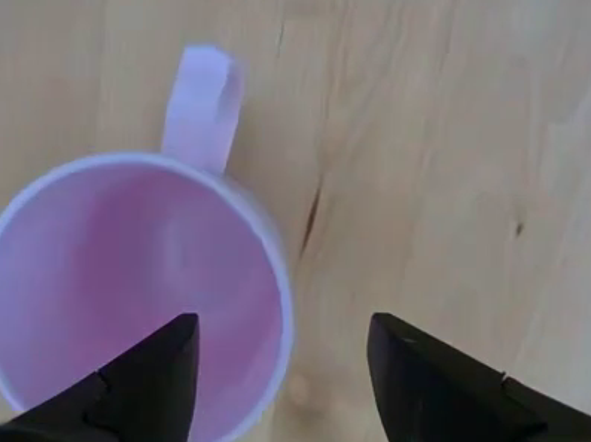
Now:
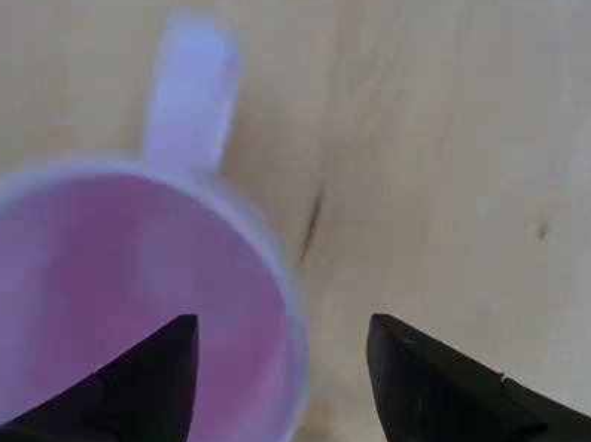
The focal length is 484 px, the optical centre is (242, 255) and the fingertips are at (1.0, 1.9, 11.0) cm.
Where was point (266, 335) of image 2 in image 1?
[267, 320]
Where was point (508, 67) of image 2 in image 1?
[484, 77]
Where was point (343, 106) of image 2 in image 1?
[337, 112]
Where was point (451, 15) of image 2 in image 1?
[432, 30]
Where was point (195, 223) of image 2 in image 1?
[206, 218]
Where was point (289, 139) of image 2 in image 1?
[289, 142]
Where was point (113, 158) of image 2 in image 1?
[135, 156]
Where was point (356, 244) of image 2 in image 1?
[351, 240]
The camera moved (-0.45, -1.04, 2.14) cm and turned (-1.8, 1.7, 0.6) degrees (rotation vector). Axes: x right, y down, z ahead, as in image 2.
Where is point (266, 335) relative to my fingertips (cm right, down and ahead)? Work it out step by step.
In image 1: (267, 320)
Lens distortion: small
Corrected for the turn = (267, 320) rotated by (1.8, -1.7, -0.6) degrees = (253, 304)
Disparity in y = 304 - 335 = -31 px
Pixels from centre = 304 - 255 = 49 px
Depth = (focal length * move down - pixels from centre * move ahead) / disparity = (484 * (-1.04) - 49 * 2.14) / (-31) = (-503.36 - 104.86) / (-31) = -608.22 / (-31) = 19.6 cm
Right of the camera = (x - centre x) * depth / focal length = (266 - 242) * 19.6 / 484 = 1.0 cm
Down from the camera = (y - centre y) * depth / focal length = (335 - 255) * 19.6 / 484 = 3.2 cm
From the fingertips = (right, down, depth) - fingertips = (1.0, 3.2, 19.6) - (1.0, 1.9, 11.0) = (0.0, 1.3, 8.6) cm
Between the fingers? no
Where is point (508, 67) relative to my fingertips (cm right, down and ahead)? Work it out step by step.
In image 1: (484, 77)
Lens distortion: small
Corrected for the turn = (484, 77) rotated by (1.8, -1.7, -0.6) degrees = (467, 60)
Disparity in x = 467 - 508 = -41 px
Pixels from centre = 467 - 242 = 225 px
Depth = (focal length * move right - pixels from centre * move ahead) / disparity = (484 * (-0.45) - 225 * 2.14) / (-41) = (-217.8 - 481.5) / (-41) = -699.3 / (-41) = 17.1 cm
Right of the camera = (x - centre x) * depth / focal length = (508 - 242) * 17.1 / 484 = 9.4 cm
Down from the camera = (y - centre y) * depth / focal length = (67 - 255) * 17.1 / 484 = -6.6 cm
From the fingertips = (right, down, depth) - fingertips = (9.4, -6.6, 17.1) - (1.0, 1.9, 11.0) = (8.4, -8.5, 6.1) cm
Between the fingers? no
